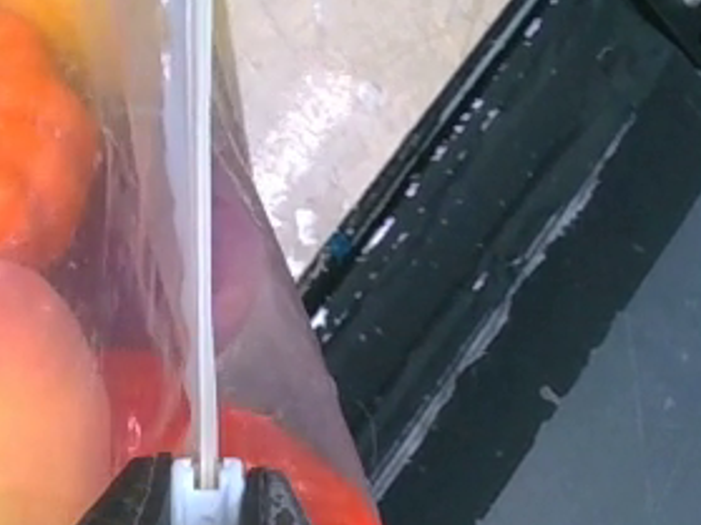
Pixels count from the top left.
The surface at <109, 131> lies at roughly 7 inches from the camera.
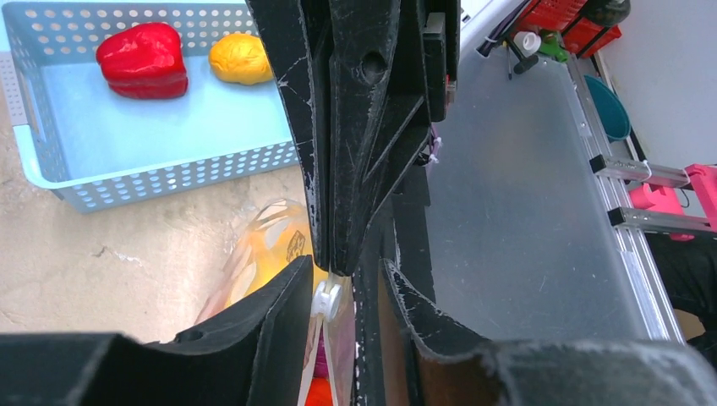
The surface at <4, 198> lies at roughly 14 inches from the camera.
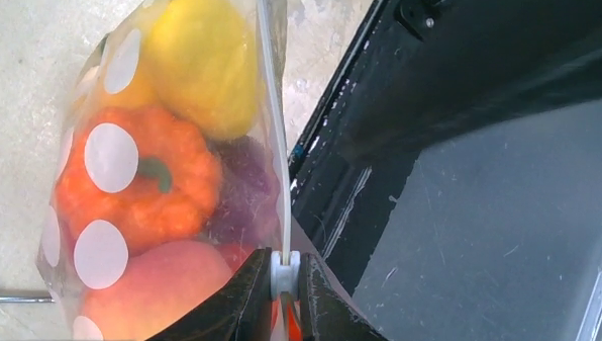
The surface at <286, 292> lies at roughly 5 inches from the camera.
